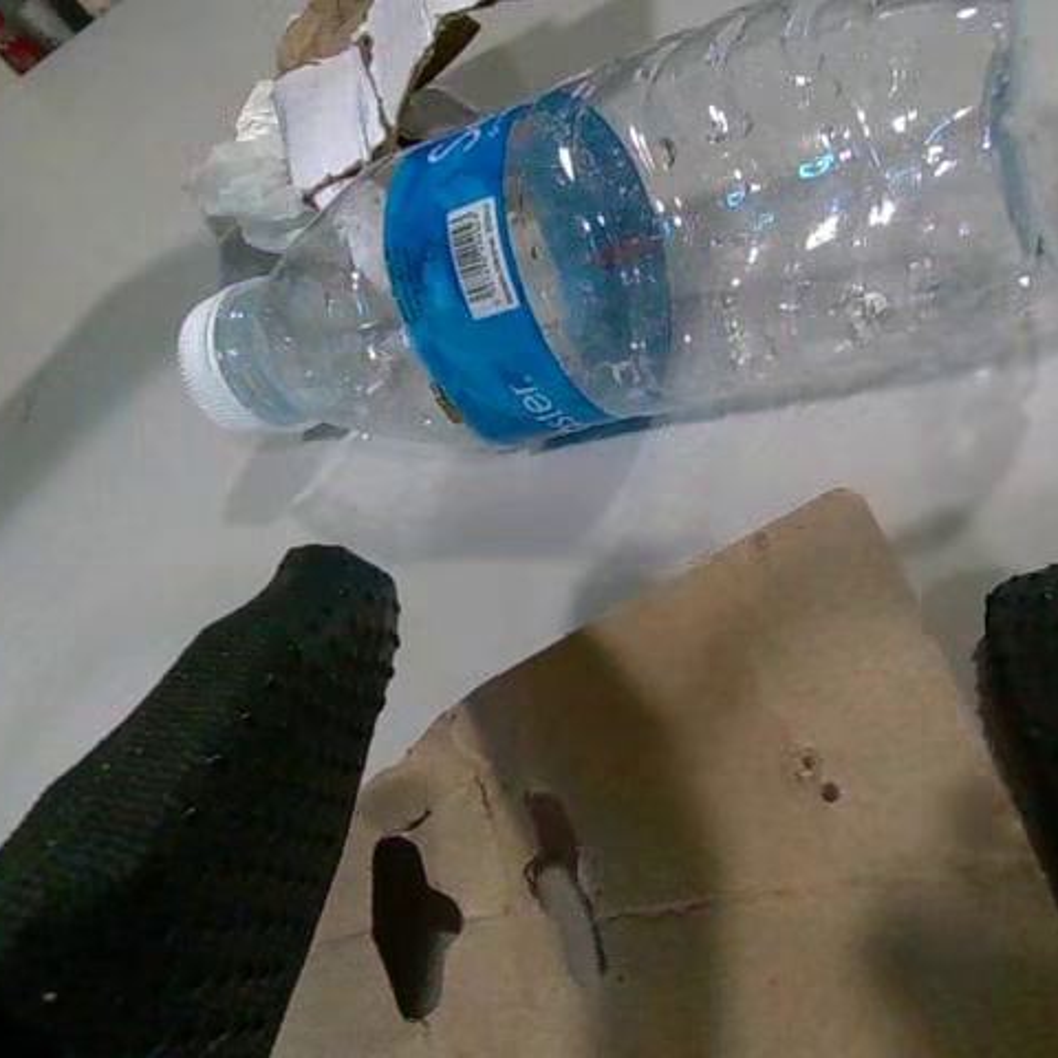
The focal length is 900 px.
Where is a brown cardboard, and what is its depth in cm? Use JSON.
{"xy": [807, 871], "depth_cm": 8.7}
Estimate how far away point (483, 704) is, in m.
0.11
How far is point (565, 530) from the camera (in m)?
0.16
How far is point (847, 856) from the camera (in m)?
0.09
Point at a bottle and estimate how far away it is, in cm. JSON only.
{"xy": [774, 208], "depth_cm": 12.8}
